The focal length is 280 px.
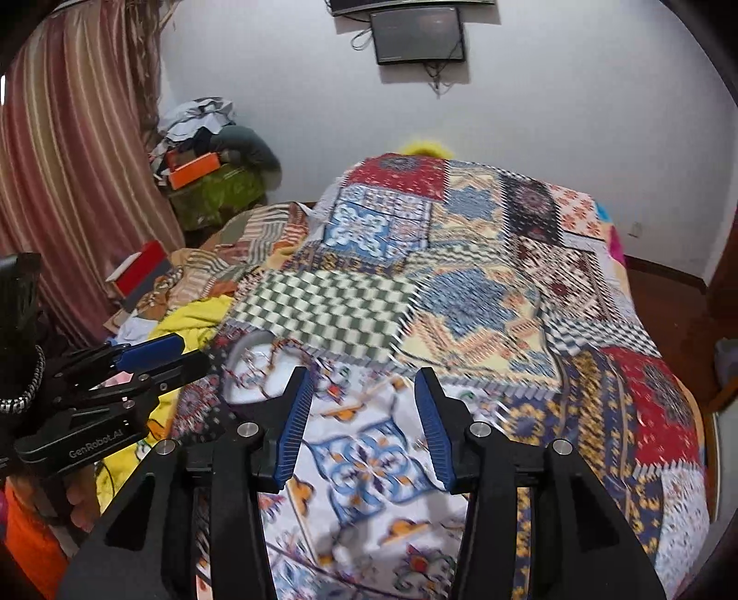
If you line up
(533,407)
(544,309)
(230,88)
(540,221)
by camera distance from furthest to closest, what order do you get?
1. (230,88)
2. (540,221)
3. (544,309)
4. (533,407)

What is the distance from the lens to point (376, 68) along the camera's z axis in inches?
39.25

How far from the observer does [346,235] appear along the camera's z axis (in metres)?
0.546

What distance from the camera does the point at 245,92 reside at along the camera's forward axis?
1213 mm

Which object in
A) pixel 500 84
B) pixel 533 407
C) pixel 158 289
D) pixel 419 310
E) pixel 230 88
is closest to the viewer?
pixel 533 407

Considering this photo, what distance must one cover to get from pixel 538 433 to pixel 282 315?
0.323 m

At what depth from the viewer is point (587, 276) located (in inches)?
17.52

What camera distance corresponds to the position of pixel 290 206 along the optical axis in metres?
0.992

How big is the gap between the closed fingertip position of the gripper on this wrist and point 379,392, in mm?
141

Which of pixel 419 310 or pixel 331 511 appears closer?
pixel 331 511

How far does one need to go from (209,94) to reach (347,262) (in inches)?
67.88

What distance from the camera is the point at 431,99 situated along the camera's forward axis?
3.416 ft

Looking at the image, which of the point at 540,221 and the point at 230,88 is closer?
the point at 540,221

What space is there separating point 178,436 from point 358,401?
218mm

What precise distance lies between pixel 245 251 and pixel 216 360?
695mm

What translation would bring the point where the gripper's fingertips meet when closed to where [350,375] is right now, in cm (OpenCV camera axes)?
(-1.1, 3.6, 16.2)

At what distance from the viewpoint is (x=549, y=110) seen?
848 mm

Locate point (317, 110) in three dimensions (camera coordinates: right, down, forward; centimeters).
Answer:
(-22.3, -102.5, 123.2)

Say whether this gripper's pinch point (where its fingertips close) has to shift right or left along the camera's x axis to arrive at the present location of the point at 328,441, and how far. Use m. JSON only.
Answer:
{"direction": "left", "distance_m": 0.030}

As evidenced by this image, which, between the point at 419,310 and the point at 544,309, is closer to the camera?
the point at 419,310

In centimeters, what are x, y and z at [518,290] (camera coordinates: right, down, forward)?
(22.2, -2.1, 35.7)

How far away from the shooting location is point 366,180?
630 mm

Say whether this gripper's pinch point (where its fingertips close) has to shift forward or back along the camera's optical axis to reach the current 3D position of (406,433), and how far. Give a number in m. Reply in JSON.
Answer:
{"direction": "forward", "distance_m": 0.110}

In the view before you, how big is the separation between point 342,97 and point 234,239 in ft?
2.945

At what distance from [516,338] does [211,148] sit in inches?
62.29

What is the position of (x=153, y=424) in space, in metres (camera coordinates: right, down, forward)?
(-0.336, 0.194, 0.344)

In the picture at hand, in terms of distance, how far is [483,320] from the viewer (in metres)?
0.307
